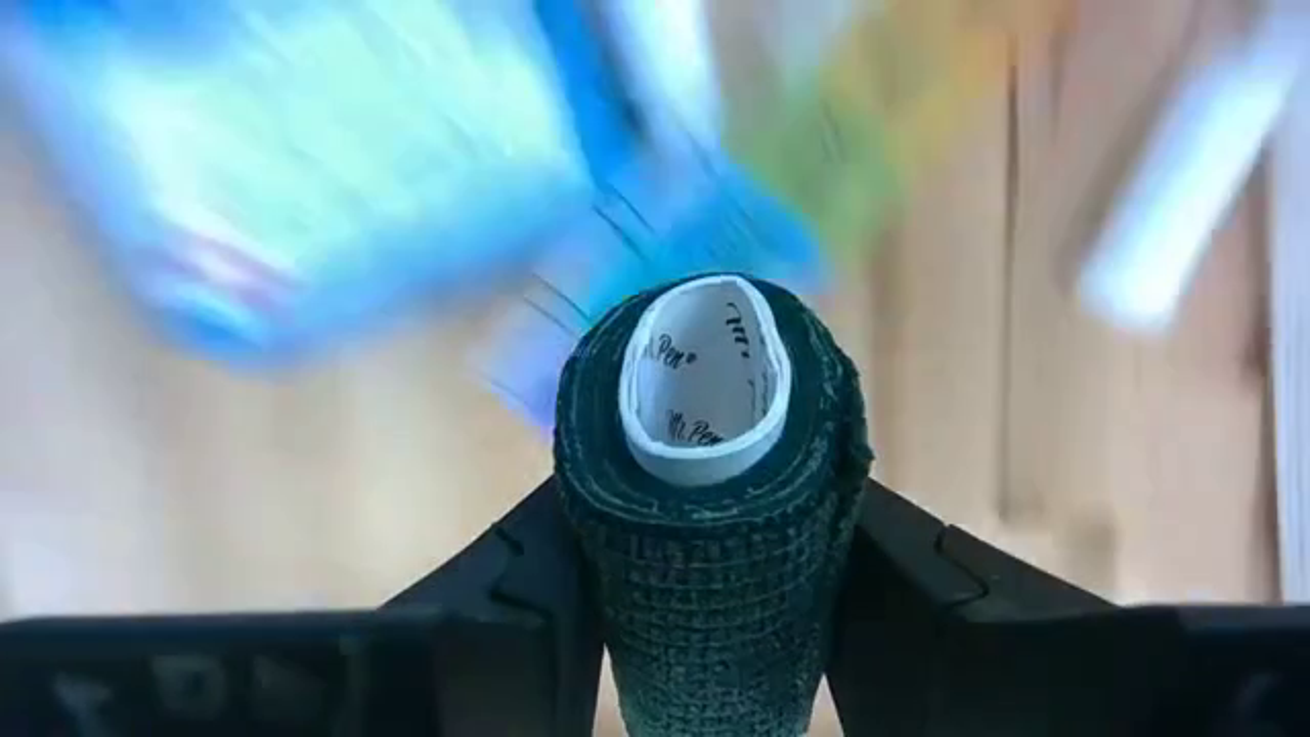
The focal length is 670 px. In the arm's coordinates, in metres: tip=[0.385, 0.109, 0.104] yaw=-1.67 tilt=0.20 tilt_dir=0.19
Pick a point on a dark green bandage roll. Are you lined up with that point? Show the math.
Dark green bandage roll: pixel (713, 482)
Going straight down, the gripper lands at: (715, 479)
Error right in the picture ~ -0.002 m
Error up in the picture ~ 0.014 m
Picture right, in the arm's axes = (cos(yaw), sin(yaw)) = (cos(-1.67), sin(-1.67)) = (-0.099, -0.995)
Picture up, in the arm's axes = (-sin(yaw), cos(yaw)) = (0.995, -0.099)
Move = error right * picture right + error up * picture up = -0.002 * (-0.099, -0.995) + 0.014 * (0.995, -0.099) = (0.014, 0.001) m
Goal = tip + move = (0.385, 0.109) + (0.014, 0.001) = (0.399, 0.110) m
Length of the move = sqrt(0.014**2 + 0.001**2) = 0.014 m
Lined up (within 0.02 m)? 0.014 < 0.02, so yes
